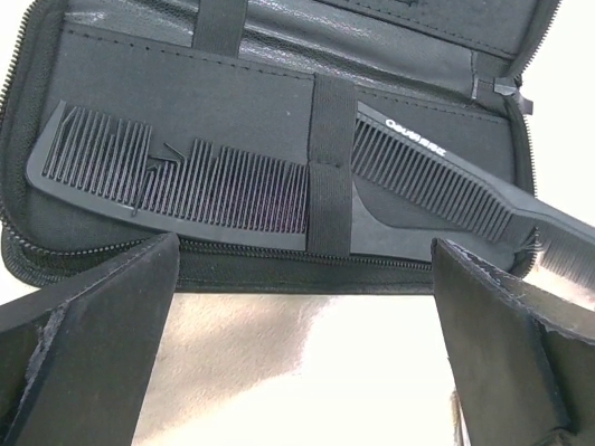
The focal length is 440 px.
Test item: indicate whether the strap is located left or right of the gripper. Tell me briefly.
Right for the strap.
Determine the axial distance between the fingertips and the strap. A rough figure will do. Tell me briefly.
The strap: 4 centimetres.
